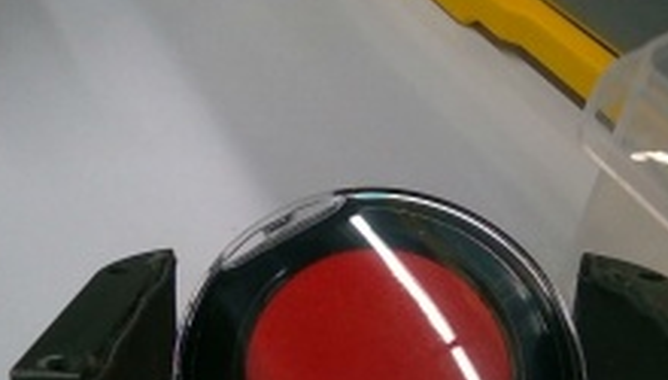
Pixel column 253, row 107 and pixel column 496, row 156: distance?
A: 6 cm B: 10 cm C: 16 cm D: 26 cm
-> B
Compare pixel column 435, row 238 with pixel column 496, row 156: which one is closer to the camera?
A: pixel column 435, row 238 B: pixel column 496, row 156
-> A
Please tell me the depth of pixel column 1, row 199 as seen from the camera.
A: 13 cm B: 24 cm C: 44 cm
-> B
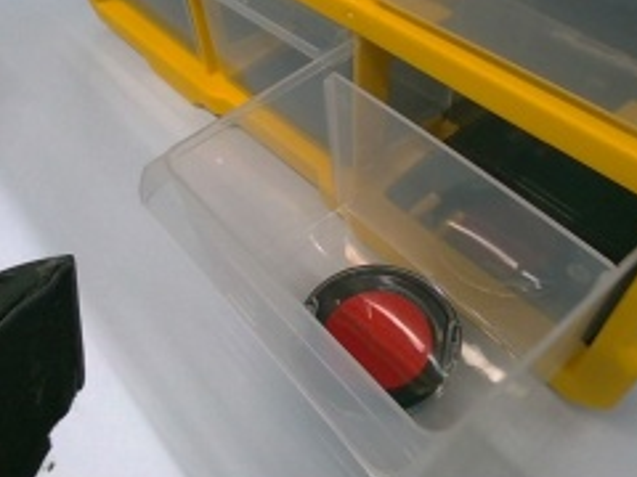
Pixel column 590, row 308 and pixel column 35, row 319: distance?
A: 25 cm B: 13 cm
-> B
Compare pixel column 57, row 133 with pixel column 590, row 308: which one is closer to the camera?
A: pixel column 57, row 133 B: pixel column 590, row 308
-> B
Please tell me the depth of pixel column 338, row 385 as seen from the camera.
A: 7 cm B: 26 cm C: 13 cm
-> C
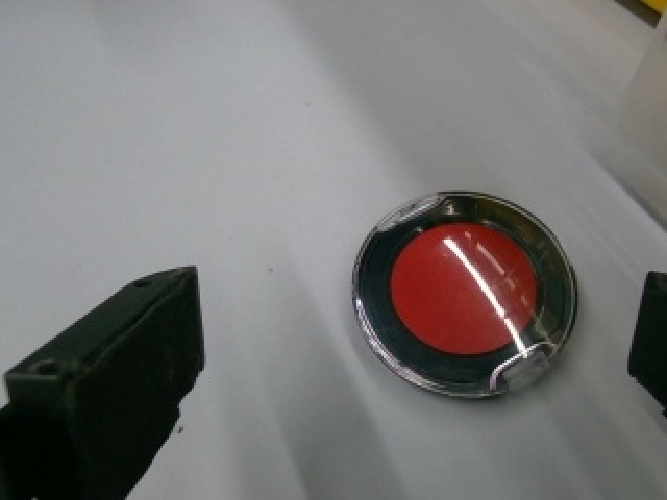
Pixel column 626, row 286 and pixel column 507, row 134: distance?
A: 7 cm B: 36 cm C: 12 cm D: 20 cm
-> A
Compare pixel column 574, row 401 with pixel column 351, row 301: which one is closer to the camera?
A: pixel column 574, row 401 B: pixel column 351, row 301
-> A
Please tell me the depth of pixel column 507, row 134 as seen from the camera.
A: 5 cm B: 9 cm C: 16 cm D: 3 cm
-> C
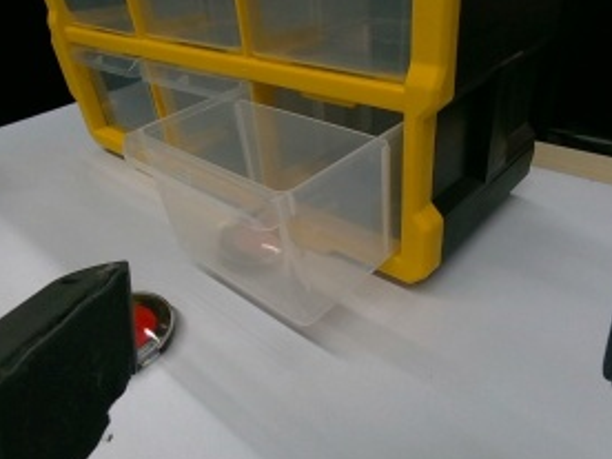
Pixel column 271, row 138 and pixel column 320, row 236: distance?
A: 3 cm B: 7 cm C: 5 cm D: 10 cm
-> D
Compare pixel column 586, row 366 with pixel column 271, row 138: which one is closer to the camera?
A: pixel column 271, row 138 B: pixel column 586, row 366
-> B
Please tell me the depth of pixel column 194, row 58 as seen from the camera.
A: 20 cm B: 33 cm
-> B
